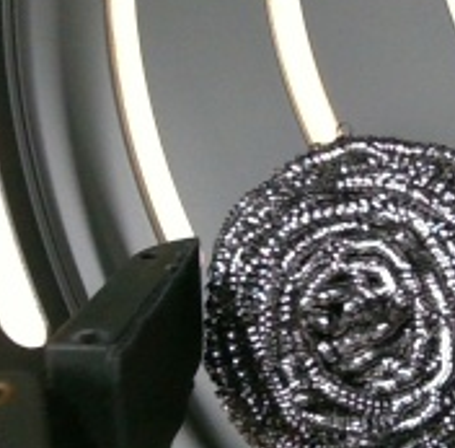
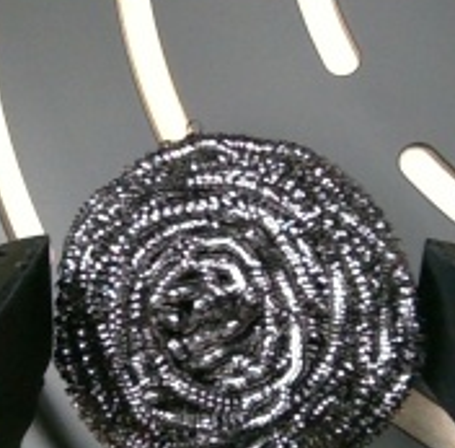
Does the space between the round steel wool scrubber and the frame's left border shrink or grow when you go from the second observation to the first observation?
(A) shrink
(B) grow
(B)
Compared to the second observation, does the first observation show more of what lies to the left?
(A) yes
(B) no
(A)
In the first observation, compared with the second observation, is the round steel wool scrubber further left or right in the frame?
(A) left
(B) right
(B)
